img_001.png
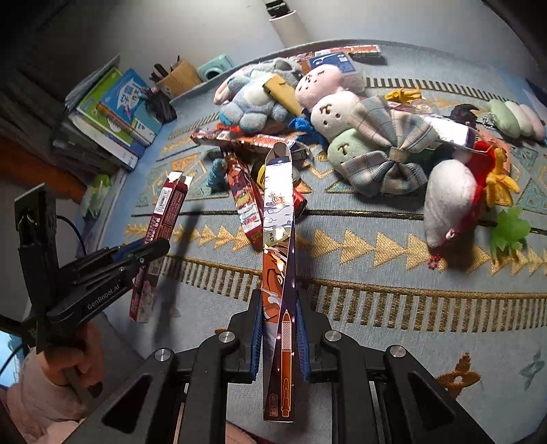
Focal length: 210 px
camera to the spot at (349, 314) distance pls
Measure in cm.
14.3 centimeters
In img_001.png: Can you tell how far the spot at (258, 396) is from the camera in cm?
14.9 centimeters
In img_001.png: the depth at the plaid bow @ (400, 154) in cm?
11.9 centimeters
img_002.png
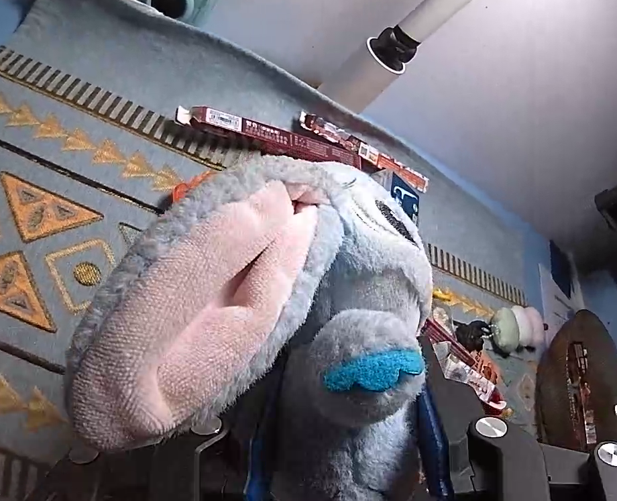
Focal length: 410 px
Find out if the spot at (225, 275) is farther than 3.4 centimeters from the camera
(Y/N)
Y
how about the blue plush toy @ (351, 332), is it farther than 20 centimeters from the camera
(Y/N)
N
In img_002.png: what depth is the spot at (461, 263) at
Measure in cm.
46.8 centimeters
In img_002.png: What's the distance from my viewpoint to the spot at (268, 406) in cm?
8.5 centimeters
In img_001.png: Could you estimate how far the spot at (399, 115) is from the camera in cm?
11.0 centimeters
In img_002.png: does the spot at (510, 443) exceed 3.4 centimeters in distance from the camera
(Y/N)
Y
